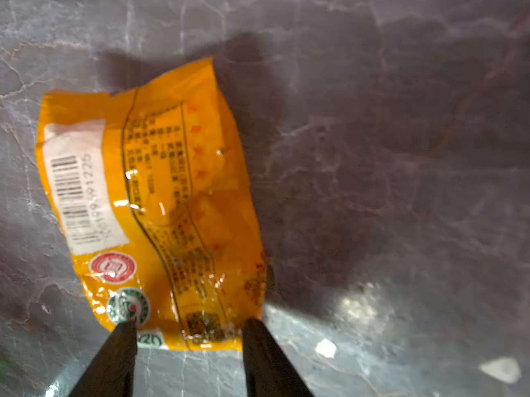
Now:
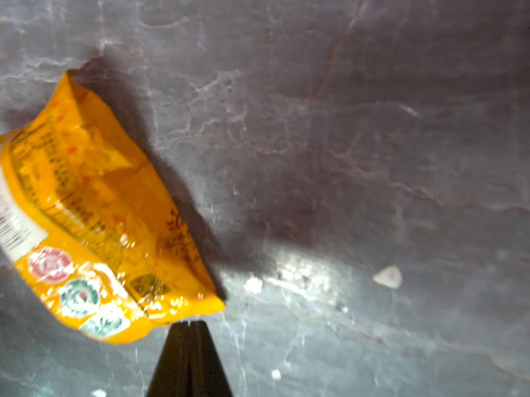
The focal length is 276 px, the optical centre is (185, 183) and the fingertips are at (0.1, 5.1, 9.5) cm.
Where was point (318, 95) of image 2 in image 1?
[433, 153]
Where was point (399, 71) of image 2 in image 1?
out of view
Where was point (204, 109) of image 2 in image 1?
[289, 155]
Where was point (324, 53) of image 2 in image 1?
[448, 106]
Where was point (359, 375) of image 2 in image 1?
out of view
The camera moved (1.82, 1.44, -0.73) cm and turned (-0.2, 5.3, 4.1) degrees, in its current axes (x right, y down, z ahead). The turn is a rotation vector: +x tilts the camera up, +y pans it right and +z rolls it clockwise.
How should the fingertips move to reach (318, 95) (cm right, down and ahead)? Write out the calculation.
Same point in image 1: (433, 153)
Lens distortion: small
With the camera's turn undone = (433, 153) rotated by (0.2, -5.3, -4.1) degrees = (388, 139)
Shift in x = 388 - 318 = 70 px
Pixels from centre = 388 - 185 = 203 px
Depth = (focal length * move right - pixels from centre * move ahead) / shift = (276 * 1.82 - 203 * (-0.73)) / 70 = (502.32 - (-148.19)) / 70 = 650.51 / 70 = 9.3 cm
Right of the camera ~ 4.5 cm
Down from the camera ~ -2.8 cm
From the fingertips = (right, down, depth) - fingertips = (4.5, -2.8, 9.3) - (0.1, 5.1, 9.5) = (4.4, -7.9, -0.2) cm
Would closing now pinch that exact spot? no
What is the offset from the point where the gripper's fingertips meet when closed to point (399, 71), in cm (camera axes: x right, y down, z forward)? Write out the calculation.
Same point in image 1: out of view, so can't triangulate
Estimated depth ~ 8.4 cm
Right of the camera ~ 6.6 cm
Down from the camera ~ -3.2 cm
From the fingertips = (right, down, depth) - fingertips = (6.6, -3.2, 8.4) - (0.1, 5.1, 9.5) = (6.5, -8.3, -1.1) cm
Would closing now pinch that exact spot? no
